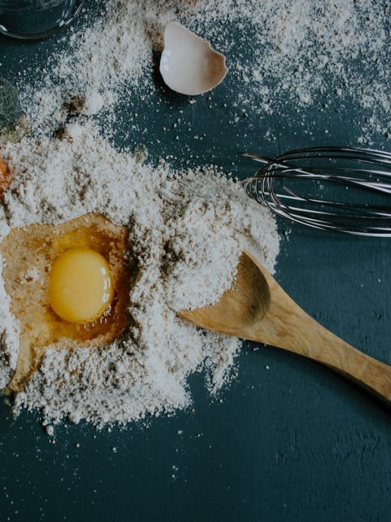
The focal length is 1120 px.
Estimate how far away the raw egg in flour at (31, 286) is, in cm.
53.3
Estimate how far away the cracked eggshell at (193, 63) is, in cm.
53.4
